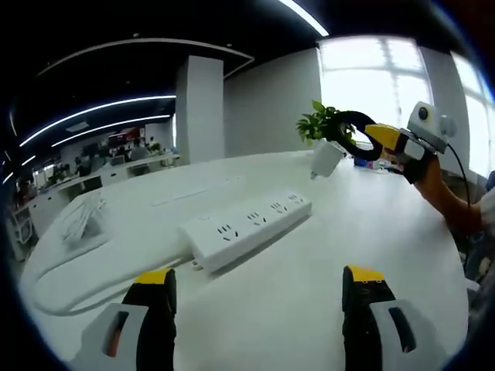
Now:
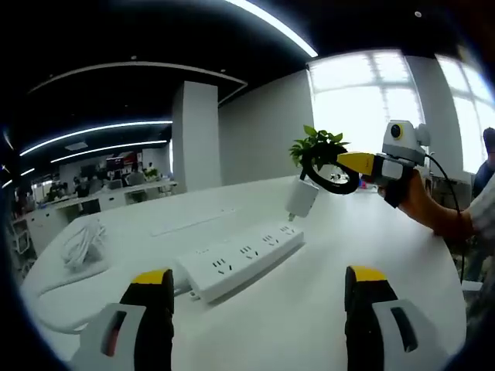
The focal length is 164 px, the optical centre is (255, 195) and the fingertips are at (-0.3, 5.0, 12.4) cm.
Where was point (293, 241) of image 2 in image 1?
[301, 210]
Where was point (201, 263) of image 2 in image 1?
[205, 230]
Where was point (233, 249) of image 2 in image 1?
[239, 215]
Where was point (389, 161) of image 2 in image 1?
[412, 141]
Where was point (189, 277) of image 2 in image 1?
[192, 243]
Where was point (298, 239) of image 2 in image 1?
[307, 209]
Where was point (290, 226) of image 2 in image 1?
[298, 195]
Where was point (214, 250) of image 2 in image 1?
[219, 217]
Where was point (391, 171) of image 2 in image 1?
[413, 151]
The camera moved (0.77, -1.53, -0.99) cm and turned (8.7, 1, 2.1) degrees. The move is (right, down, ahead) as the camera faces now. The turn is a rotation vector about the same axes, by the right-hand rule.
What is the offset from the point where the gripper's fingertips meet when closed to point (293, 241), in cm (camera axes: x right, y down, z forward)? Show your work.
Same point in image 1: (301, 210)
Lens distortion: small
With the camera's turn undone = (301, 210) rotated by (-8.7, -1, -2.1) degrees = (300, 234)
Shift in x = 300 − 293 = 7 px, too small to triangulate
Depth by eye ≈ 25.6 cm
Right of the camera ≈ 6.2 cm
Down from the camera ≈ 7.6 cm
From the fingertips = (right, down, depth) − fingertips = (6.2, 7.6, 25.6) − (-0.3, 5.0, 12.4) = (6.5, 2.6, 13.2) cm
If I closed now, would that point be between the fingertips? no
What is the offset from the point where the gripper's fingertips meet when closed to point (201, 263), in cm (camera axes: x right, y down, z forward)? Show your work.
Same point in image 1: (205, 230)
Lens distortion: small
With the camera's turn undone = (205, 230) rotated by (-8.7, -1, -2.1) degrees = (201, 259)
Shift in y = 259 − 263 = -4 px, too small to triangulate
Depth by eye ≈ 17.8 cm
Right of the camera ≈ -6.5 cm
Down from the camera ≈ 8.3 cm
From the fingertips = (right, down, depth) − fingertips = (-6.5, 8.3, 17.8) − (-0.3, 5.0, 12.4) = (-6.2, 3.3, 5.4) cm
If I closed now, would that point be between the fingertips? no
